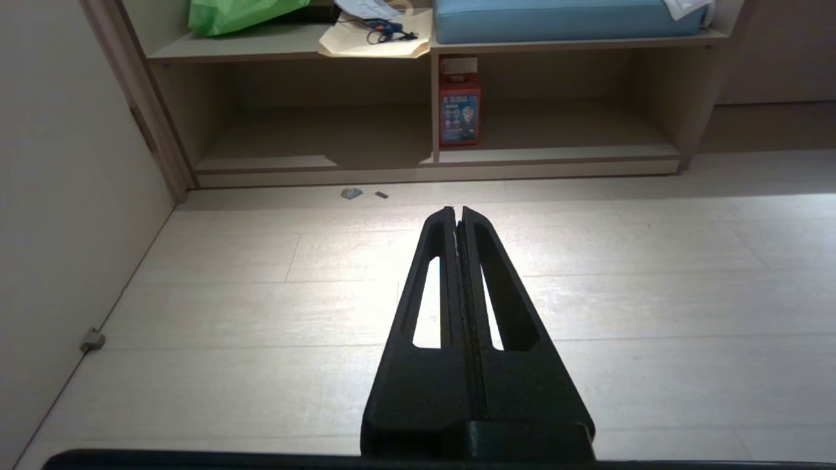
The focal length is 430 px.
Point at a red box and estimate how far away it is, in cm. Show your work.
Position in the image: (460, 90)
Opposite edges: (460, 74), (460, 145)
Size in the image = 145 - 74 = 71 px
Physical size ≈ 22.1 cm
Distance = focal length × physical size / size in the image = 430 × 22.1 / 71 = 133.8 cm
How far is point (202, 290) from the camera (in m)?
1.038
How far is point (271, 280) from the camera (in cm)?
105.7
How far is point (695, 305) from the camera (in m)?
0.958
